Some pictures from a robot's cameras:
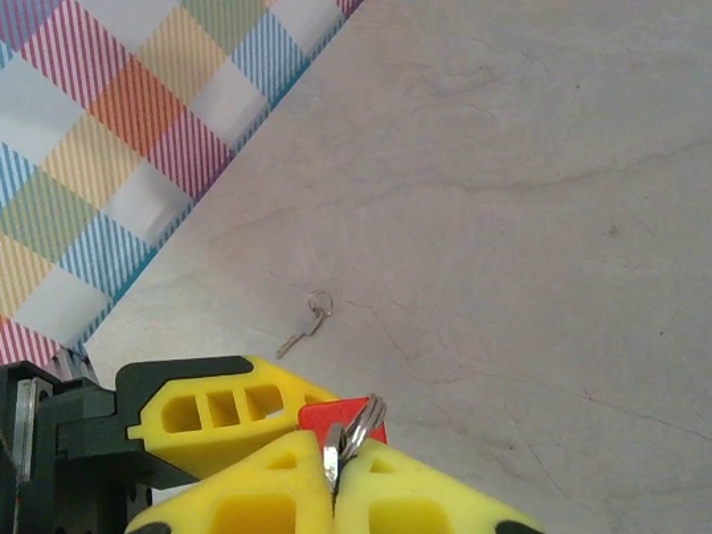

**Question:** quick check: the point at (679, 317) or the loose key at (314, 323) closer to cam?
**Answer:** the point at (679, 317)

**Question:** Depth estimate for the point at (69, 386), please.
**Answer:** 159mm

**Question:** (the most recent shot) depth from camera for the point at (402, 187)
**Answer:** 449mm

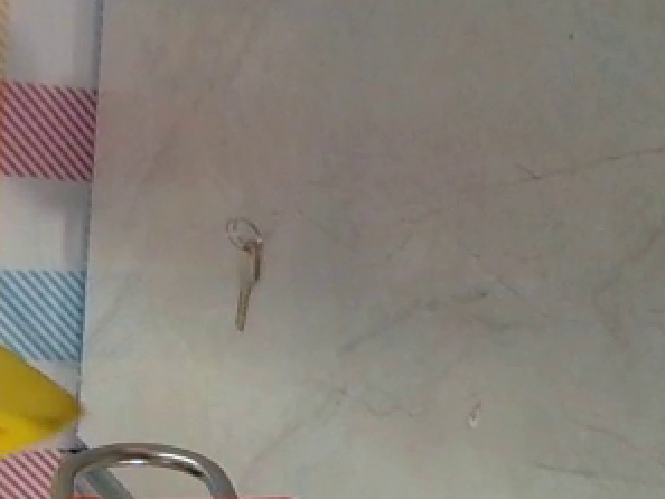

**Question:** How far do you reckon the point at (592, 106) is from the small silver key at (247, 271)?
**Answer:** 249mm

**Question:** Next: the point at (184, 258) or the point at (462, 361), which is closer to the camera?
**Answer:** the point at (462, 361)

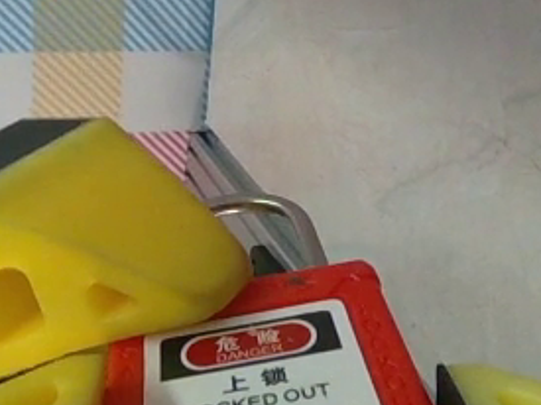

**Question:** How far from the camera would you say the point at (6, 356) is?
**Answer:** 106mm

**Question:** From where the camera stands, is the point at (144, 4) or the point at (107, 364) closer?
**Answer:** the point at (107, 364)

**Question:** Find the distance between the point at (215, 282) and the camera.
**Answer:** 105mm

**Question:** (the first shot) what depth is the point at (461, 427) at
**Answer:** 302mm

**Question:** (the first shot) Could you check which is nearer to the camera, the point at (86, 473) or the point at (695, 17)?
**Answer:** the point at (86, 473)

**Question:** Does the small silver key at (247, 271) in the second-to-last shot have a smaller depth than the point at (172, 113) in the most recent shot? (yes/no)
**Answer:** yes

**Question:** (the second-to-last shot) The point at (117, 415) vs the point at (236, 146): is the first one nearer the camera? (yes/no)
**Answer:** no

